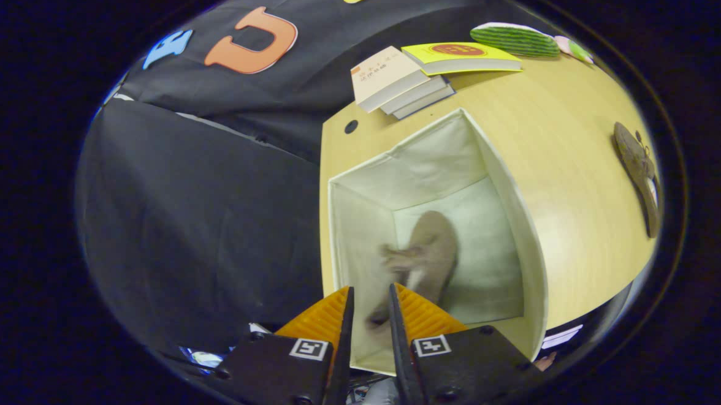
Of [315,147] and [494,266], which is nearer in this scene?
[494,266]

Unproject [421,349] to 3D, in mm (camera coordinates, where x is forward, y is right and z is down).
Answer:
(57, 24, 68)

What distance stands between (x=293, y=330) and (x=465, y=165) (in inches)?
11.06

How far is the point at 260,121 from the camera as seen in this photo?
74.4cm

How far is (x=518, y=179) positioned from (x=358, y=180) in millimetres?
259

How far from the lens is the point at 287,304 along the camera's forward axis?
762 millimetres

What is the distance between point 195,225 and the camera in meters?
0.566

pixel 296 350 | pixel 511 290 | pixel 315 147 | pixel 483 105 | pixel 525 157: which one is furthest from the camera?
pixel 315 147

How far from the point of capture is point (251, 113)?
68.6 centimetres

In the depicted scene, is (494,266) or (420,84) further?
(420,84)

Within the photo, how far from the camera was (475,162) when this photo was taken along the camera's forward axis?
24.3 centimetres

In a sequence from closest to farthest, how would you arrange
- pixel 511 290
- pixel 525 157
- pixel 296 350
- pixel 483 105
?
pixel 296 350 → pixel 511 290 → pixel 525 157 → pixel 483 105

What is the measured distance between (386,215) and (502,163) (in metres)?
0.249

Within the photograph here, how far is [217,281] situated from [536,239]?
0.904 meters

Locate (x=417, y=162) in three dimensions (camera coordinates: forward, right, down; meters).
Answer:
(0.239, 0.071, -0.058)

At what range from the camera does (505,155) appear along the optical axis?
10.84 inches

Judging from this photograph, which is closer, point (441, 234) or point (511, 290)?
point (511, 290)

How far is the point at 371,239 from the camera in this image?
30.0 cm

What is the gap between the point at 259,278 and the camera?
718 mm

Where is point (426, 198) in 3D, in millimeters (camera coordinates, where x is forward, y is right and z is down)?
(335, 114, -9)

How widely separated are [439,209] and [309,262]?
748 millimetres

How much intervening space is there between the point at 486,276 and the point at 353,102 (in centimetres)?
74.4

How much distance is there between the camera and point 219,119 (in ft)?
2.155
